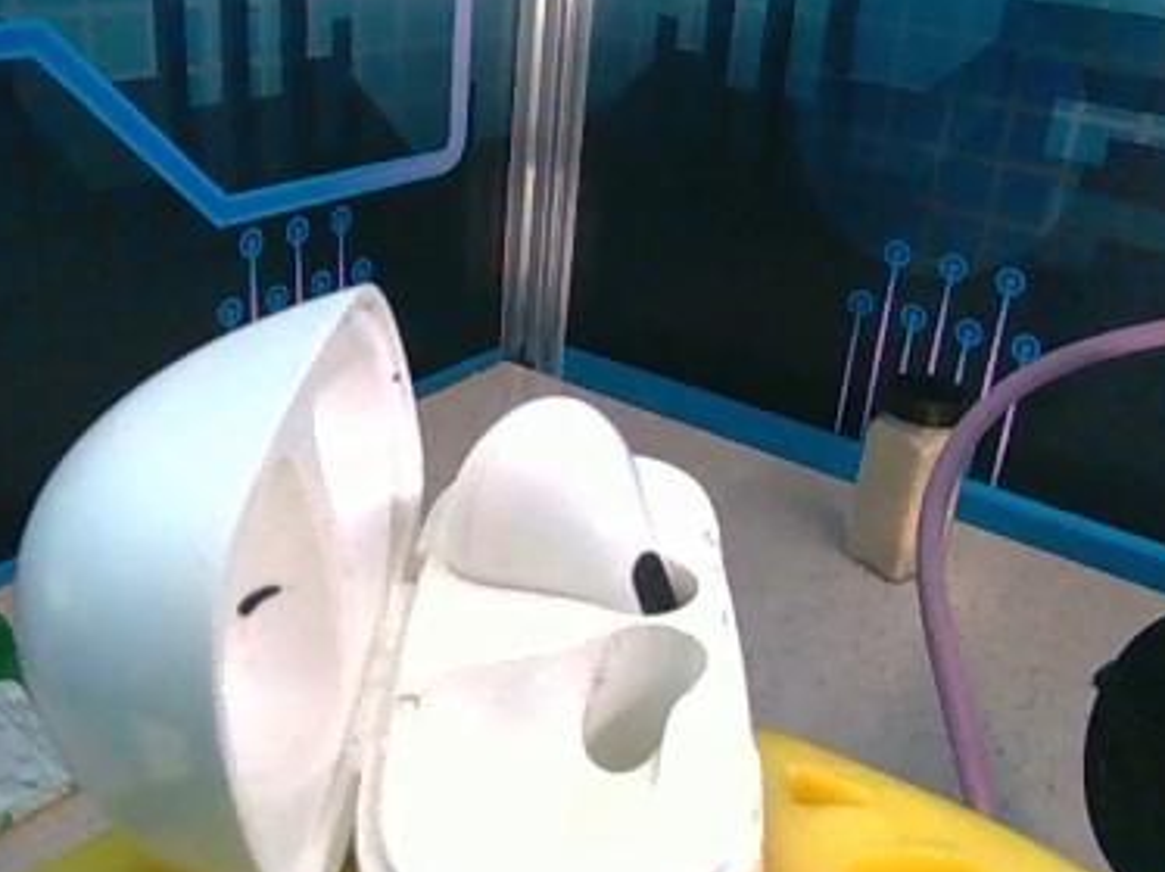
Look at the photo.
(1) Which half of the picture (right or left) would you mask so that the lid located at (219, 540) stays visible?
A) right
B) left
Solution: A)
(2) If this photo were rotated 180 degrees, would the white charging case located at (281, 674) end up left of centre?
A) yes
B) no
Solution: B)
